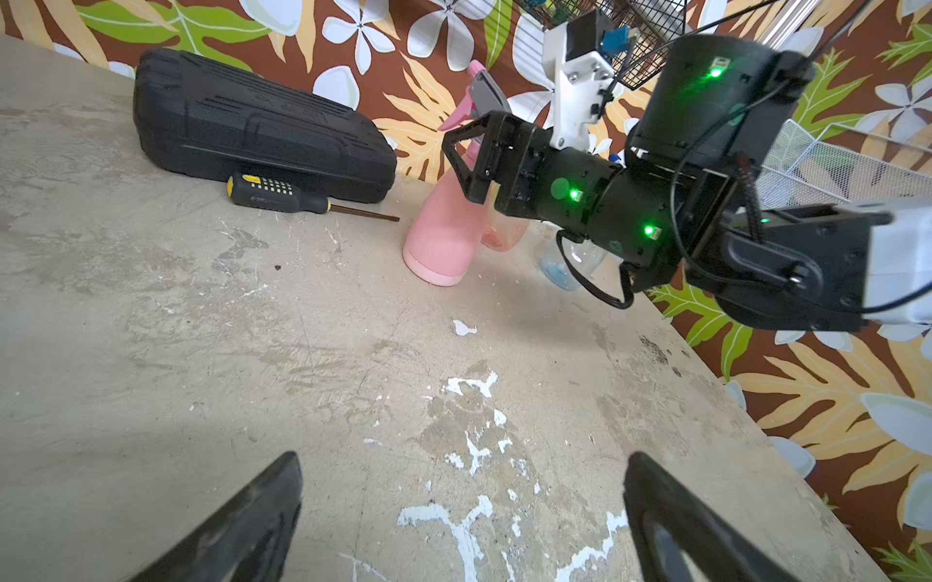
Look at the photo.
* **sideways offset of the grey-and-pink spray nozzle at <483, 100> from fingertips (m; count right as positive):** 0.02
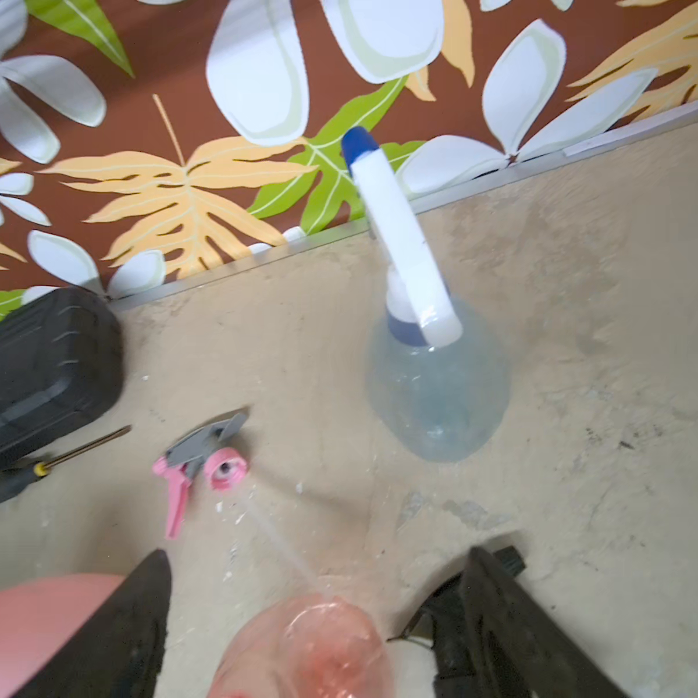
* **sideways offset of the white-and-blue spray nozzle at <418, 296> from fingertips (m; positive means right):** 0.04
